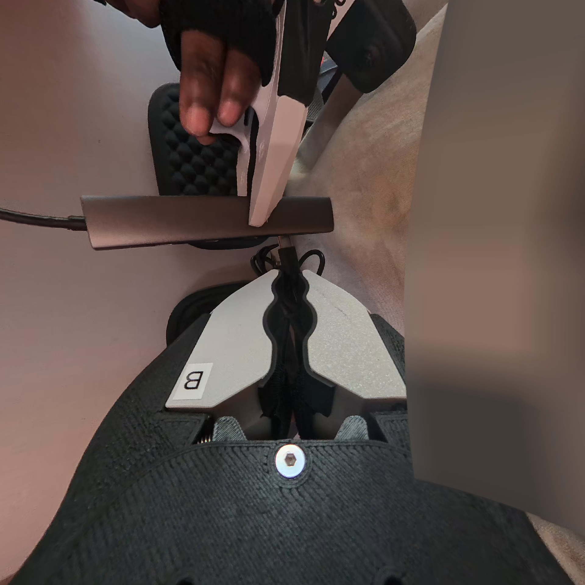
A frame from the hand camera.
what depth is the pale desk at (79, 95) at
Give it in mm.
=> 237 millimetres
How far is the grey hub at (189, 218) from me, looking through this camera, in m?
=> 0.115 metres
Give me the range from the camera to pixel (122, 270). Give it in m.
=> 0.234 metres
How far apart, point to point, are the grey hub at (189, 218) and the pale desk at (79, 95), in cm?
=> 25.3 centimetres
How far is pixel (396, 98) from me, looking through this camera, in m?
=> 0.200 metres
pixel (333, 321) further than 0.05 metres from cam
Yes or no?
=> Yes
